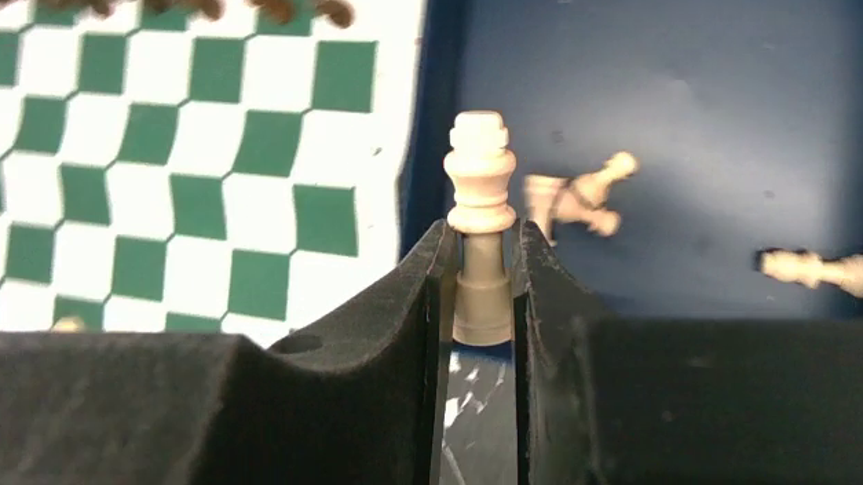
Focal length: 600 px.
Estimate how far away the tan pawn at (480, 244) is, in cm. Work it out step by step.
Real size: about 5.5 cm
Opposite edges: (480, 112), (480, 345)
Apparent size = 345 - 112 = 233 px
Distance = focal length * real size / apparent size = 600 * 5.5 / 233 = 14.2 cm
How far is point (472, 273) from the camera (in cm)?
13.8
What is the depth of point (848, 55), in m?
0.250
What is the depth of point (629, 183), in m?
0.267
